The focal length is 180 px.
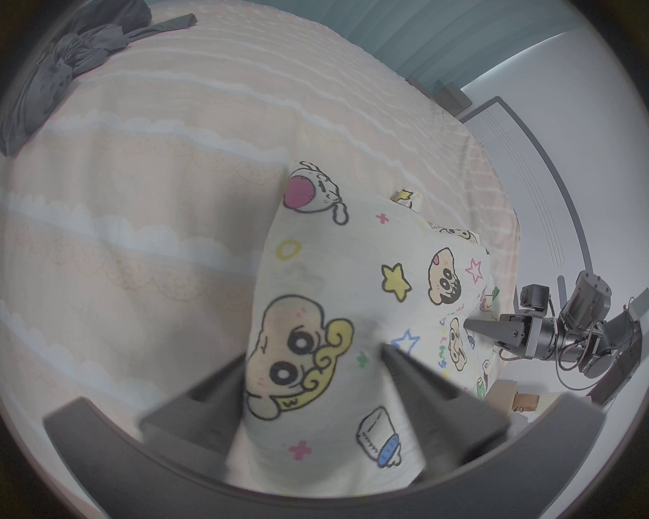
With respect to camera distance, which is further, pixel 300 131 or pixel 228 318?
pixel 300 131

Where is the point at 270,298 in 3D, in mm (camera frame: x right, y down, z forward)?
(-21, 15, 66)

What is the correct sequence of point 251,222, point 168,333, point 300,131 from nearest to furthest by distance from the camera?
point 168,333, point 251,222, point 300,131

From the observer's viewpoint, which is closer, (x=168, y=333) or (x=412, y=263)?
(x=168, y=333)

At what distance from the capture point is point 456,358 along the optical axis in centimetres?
11.5

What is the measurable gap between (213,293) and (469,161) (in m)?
0.830

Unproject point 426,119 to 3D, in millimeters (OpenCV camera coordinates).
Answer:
(347, -476, 442)

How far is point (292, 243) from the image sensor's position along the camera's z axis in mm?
77

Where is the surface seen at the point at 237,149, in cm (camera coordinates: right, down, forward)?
(-5.9, -7.4, 10.0)

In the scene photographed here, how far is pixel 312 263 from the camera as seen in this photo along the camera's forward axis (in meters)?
0.073

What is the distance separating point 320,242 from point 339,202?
28 mm

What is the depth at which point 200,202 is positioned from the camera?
0.270ft

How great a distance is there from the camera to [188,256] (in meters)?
0.074

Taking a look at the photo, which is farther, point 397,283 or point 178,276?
point 397,283

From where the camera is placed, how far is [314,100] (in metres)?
0.157

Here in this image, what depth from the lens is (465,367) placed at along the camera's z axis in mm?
117

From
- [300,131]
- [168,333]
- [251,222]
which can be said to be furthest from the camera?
[300,131]

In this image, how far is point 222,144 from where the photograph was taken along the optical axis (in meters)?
0.095

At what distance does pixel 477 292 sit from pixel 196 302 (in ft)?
0.683

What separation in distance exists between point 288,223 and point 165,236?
6.5 centimetres

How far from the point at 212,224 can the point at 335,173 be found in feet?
0.338

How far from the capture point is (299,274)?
0.070 meters

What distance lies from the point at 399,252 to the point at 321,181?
5.9 centimetres
